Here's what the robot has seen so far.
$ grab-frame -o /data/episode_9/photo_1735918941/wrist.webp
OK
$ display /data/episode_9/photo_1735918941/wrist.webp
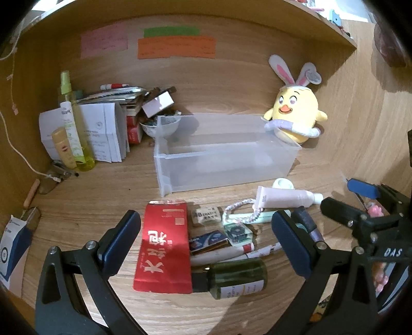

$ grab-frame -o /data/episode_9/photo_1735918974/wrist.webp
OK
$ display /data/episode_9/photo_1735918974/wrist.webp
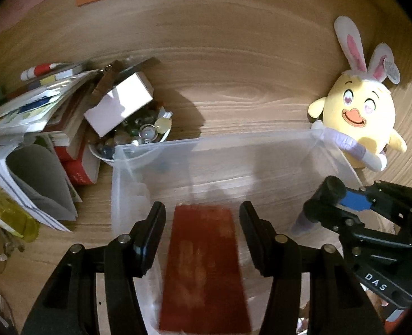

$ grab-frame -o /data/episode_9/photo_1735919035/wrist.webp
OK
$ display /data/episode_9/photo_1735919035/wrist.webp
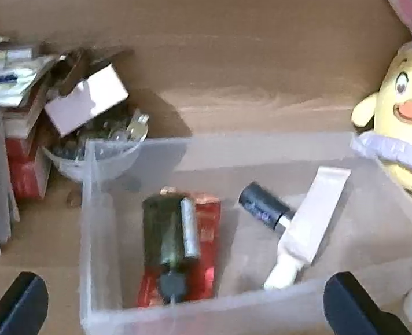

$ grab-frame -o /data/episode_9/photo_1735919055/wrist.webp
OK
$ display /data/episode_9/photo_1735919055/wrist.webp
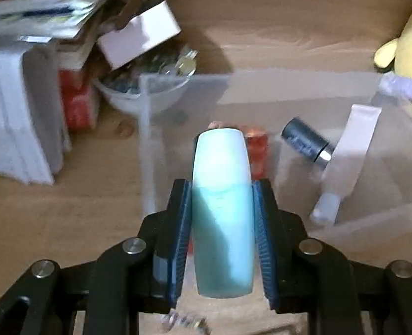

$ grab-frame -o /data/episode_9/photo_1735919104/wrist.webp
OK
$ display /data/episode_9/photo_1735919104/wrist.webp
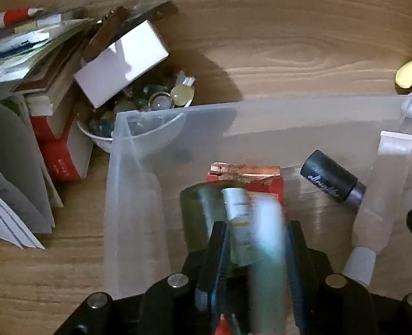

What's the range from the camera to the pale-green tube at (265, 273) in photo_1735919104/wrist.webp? About 12 centimetres
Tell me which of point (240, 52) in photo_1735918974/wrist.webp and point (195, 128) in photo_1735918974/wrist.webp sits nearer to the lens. Point (240, 52) in photo_1735918974/wrist.webp
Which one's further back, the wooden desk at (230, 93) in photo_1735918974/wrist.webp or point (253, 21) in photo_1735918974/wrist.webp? The wooden desk at (230, 93) in photo_1735918974/wrist.webp
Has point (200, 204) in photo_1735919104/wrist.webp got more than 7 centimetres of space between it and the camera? Yes
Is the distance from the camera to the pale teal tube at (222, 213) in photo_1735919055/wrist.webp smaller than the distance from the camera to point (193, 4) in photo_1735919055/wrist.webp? Yes
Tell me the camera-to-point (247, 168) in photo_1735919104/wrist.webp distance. About 20 centimetres
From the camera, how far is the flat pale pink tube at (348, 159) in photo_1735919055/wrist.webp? About 26 centimetres
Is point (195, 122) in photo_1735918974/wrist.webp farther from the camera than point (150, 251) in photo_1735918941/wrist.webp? Yes
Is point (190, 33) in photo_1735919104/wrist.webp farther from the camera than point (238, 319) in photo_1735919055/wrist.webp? Yes
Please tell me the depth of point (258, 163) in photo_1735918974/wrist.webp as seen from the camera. About 22 centimetres
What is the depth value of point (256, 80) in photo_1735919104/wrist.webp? About 29 centimetres
